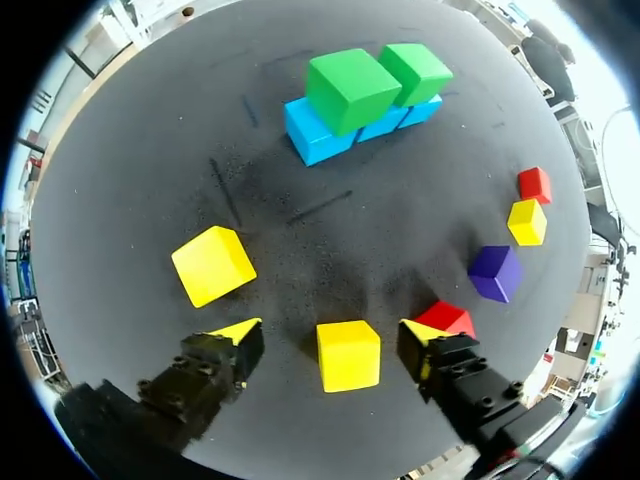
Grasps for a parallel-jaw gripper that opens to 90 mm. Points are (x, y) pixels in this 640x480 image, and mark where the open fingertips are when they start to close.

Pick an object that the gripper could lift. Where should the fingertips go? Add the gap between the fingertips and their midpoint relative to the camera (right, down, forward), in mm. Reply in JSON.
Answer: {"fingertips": [[204, 217], [243, 311]], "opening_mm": 58, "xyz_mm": [-60, 11, 107]}

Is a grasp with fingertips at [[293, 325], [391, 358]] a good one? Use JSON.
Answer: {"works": true}

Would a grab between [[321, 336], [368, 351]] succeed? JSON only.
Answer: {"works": false, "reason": "too_narrow"}

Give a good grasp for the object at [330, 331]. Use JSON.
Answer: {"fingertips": [[299, 351], [385, 343]]}

